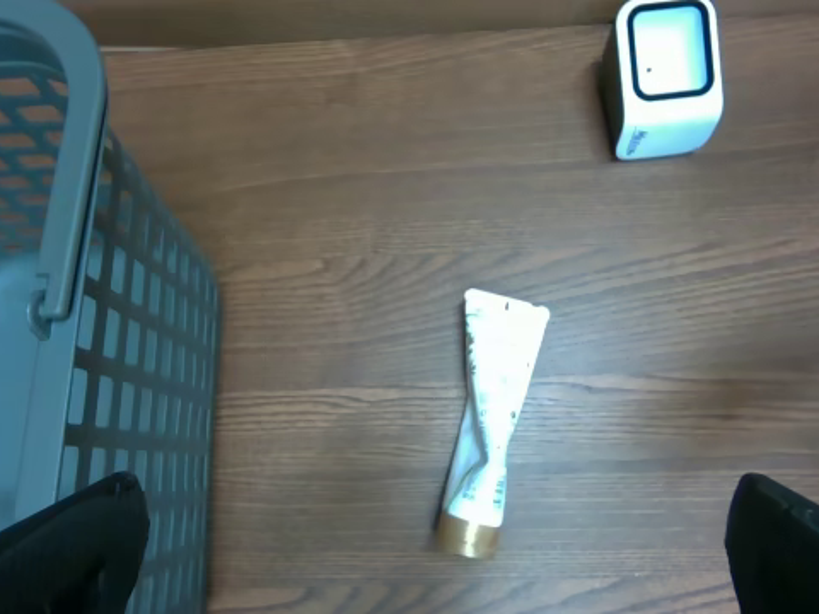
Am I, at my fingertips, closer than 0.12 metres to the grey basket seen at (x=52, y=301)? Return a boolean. false
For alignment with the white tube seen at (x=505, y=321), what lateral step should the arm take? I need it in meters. right: 0.066 metres
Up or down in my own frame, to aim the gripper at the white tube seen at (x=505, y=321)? down
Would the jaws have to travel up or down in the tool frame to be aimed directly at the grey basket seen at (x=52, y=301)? down
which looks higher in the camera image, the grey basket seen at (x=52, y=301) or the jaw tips the grey basket seen at (x=52, y=301)
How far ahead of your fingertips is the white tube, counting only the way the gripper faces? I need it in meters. about 0.347 metres
